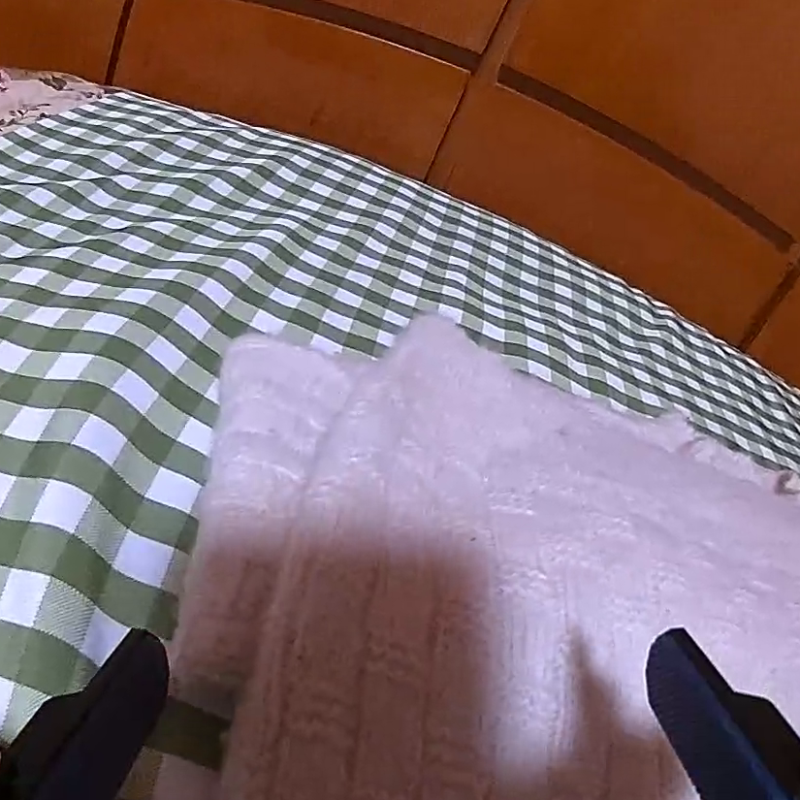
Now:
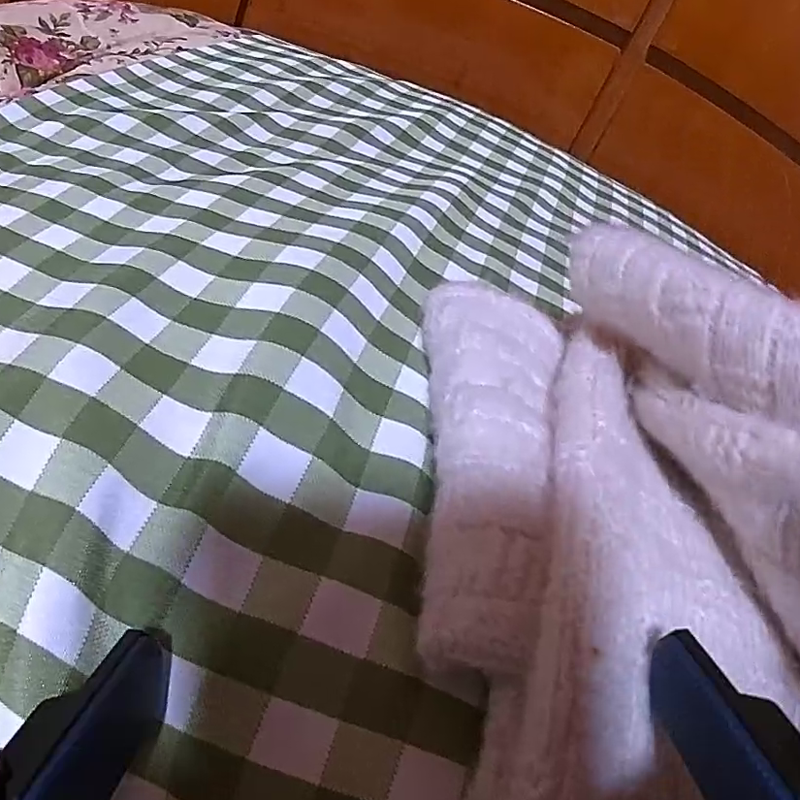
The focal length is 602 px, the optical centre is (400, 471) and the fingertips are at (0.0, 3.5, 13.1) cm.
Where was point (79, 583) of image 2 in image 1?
out of view
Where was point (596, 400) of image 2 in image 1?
[357, 439]
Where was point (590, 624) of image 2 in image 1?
[302, 637]
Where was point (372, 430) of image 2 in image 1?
[150, 477]
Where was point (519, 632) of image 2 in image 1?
[247, 649]
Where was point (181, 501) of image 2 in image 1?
out of view
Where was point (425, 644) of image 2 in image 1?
[175, 662]
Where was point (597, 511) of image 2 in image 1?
[326, 539]
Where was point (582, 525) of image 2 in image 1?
[308, 552]
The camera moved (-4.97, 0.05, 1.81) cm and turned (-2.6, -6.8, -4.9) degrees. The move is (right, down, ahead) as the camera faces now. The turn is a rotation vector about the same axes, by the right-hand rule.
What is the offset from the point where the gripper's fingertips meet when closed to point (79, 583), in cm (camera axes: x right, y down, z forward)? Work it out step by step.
Same point in image 1: out of view, so can't triangulate
Depth ≈ 11.4 cm
Right of the camera ≈ -6.9 cm
Down from the camera ≈ 2.4 cm
Offset = (right, down, depth) - fingertips = (-6.9, 2.4, 11.4) - (0.0, 3.5, 13.1) = (-6.9, -1.1, -1.7) cm
Between the fingers? no
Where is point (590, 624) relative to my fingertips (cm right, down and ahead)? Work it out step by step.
Same point in image 1: (302, 637)
Lens distortion: small
Without the rotation = (302, 637) rotated by (2.6, 6.8, 4.9) degrees = (363, 600)
Shift in x = 363 - 590 = -227 px
Pixels from centre = 363 - 400 = -37 px
Depth = (focal length · move right - pixels from centre · move ahead) / shift = (602 · (-4.97) - (-37) · 1.81) / (-227) = (-2991.94 - (-66.97)) / (-227) = -2924.97 / (-227) = 12.9 cm
Right of the camera ≈ 4.3 cm
Down from the camera ≈ 3.5 cm
Offset = (right, down, depth) - fingertips = (4.3, 3.5, 12.9) - (0.0, 3.5, 13.1) = (4.3, 0.0, -0.2) cm
Between the fingers? maybe
